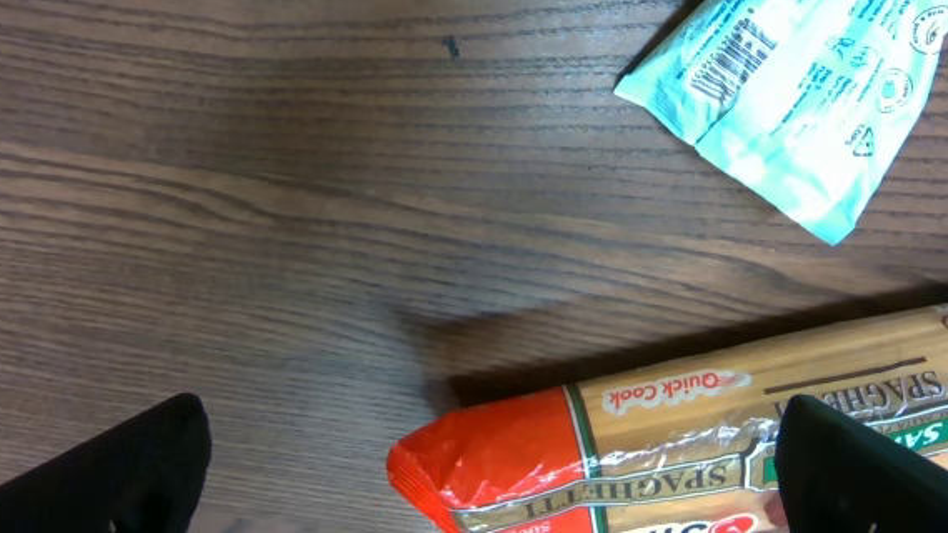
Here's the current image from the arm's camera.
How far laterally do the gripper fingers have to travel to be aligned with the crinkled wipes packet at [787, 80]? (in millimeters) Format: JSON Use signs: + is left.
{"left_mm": -90}
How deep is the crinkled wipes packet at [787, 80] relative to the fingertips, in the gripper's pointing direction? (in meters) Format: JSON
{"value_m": 0.092}
